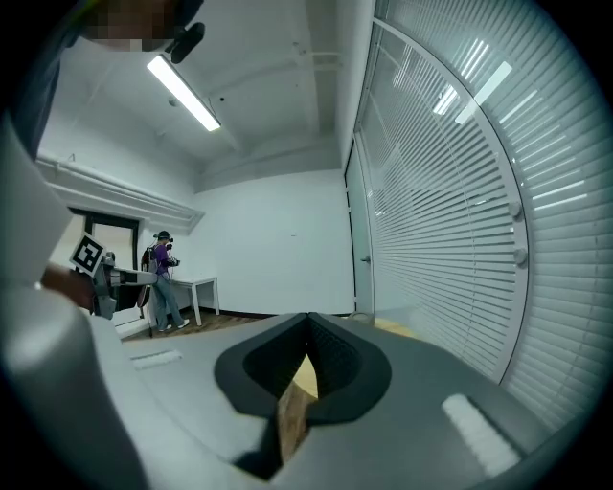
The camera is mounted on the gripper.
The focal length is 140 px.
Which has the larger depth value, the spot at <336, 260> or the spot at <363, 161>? spot at <336, 260>
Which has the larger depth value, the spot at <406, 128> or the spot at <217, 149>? spot at <217, 149>
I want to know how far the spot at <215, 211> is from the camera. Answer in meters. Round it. 2.4
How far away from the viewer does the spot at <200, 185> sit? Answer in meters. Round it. 2.5
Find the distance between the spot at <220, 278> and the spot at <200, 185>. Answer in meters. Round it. 2.0
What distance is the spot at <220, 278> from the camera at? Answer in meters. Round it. 2.3
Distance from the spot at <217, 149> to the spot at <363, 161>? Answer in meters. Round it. 2.9
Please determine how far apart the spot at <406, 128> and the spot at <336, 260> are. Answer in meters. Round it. 1.8
